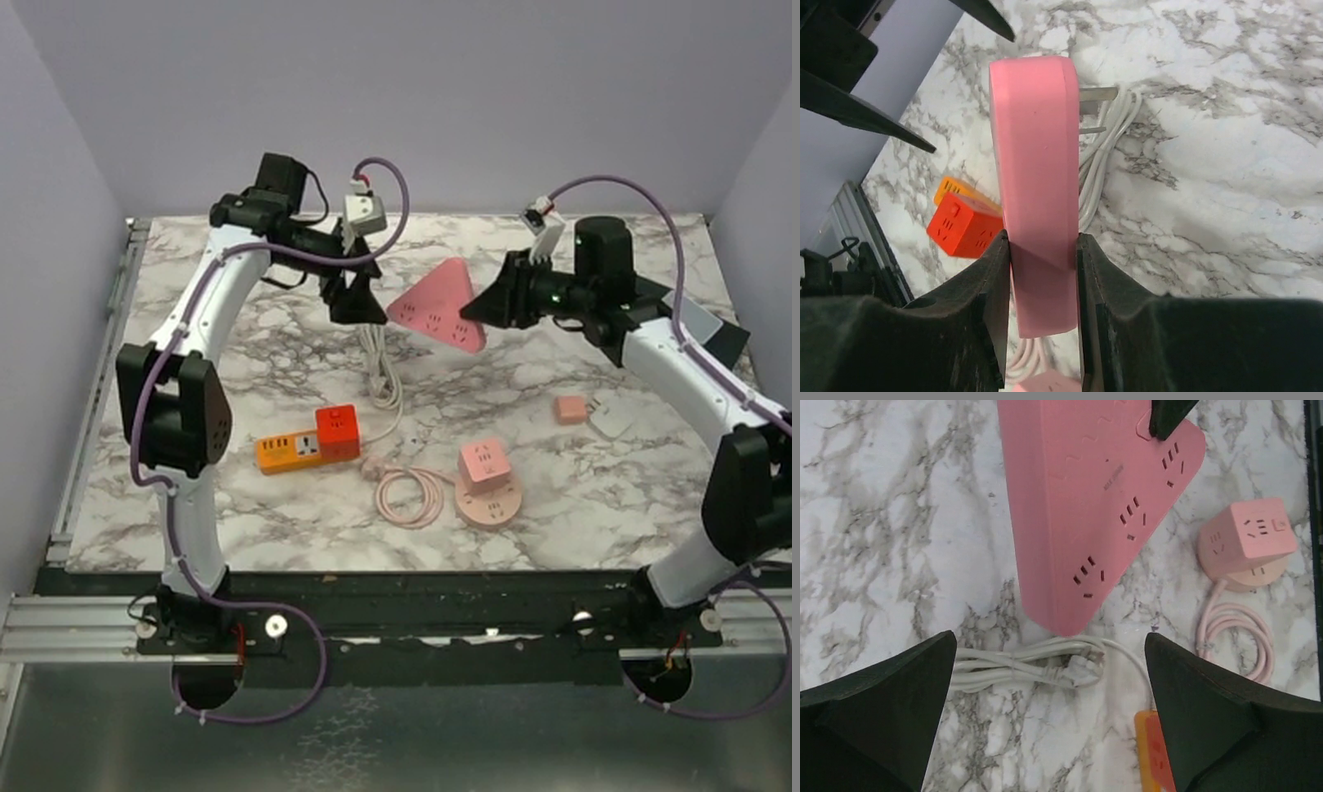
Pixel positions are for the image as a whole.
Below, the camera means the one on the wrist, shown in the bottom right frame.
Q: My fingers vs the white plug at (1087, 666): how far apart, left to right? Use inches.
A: Right by 1.1 in
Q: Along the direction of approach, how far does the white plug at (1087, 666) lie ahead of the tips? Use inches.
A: Approximately 2.5 in
